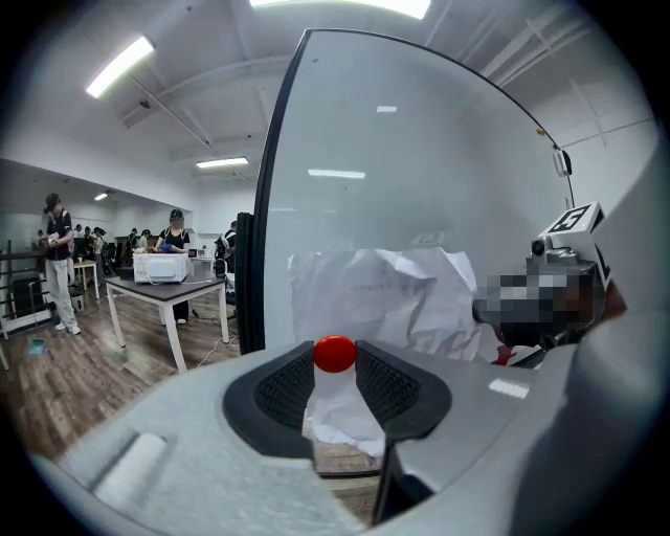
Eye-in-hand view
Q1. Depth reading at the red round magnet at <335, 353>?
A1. ~10.1 centimetres

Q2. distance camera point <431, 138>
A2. ~21.0 centimetres

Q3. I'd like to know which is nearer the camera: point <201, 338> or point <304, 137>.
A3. Point <304, 137>

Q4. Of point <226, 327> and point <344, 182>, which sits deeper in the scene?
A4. Point <226, 327>

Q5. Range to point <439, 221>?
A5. ~22.2 centimetres

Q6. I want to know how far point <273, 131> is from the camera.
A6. ~20.2 centimetres

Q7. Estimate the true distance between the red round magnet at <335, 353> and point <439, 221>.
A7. ~24.5 centimetres

